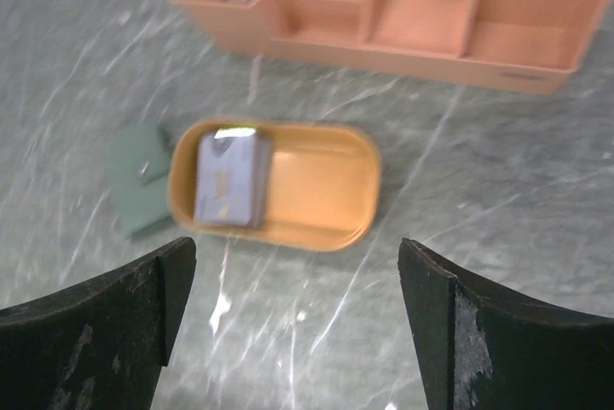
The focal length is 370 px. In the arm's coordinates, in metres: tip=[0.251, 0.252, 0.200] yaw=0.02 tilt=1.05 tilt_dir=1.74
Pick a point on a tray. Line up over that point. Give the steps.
Tray: pixel (325, 178)
Going straight down, the gripper lands at: (360, 257)
Gap right in the picture ~ -0.031 m
Gap up in the picture ~ 0.072 m
Picture right, in the arm's axes = (cos(yaw), sin(yaw)) = (cos(0.02), sin(0.02)) = (1.000, 0.020)
Picture up, in the arm's axes = (-sin(yaw), cos(yaw)) = (-0.020, 1.000)
Move = gap right * picture right + gap up * picture up = -0.031 * (1.000, 0.020) + 0.072 * (-0.020, 1.000) = (-0.032, 0.071) m
Goal = tip + move = (0.251, 0.252) + (-0.032, 0.071) = (0.219, 0.323) m
Length of the move = sqrt((-0.032)**2 + 0.071**2) = 0.078 m
Already lined up (within 0.02 m)? 0.078 >= 0.02, so no
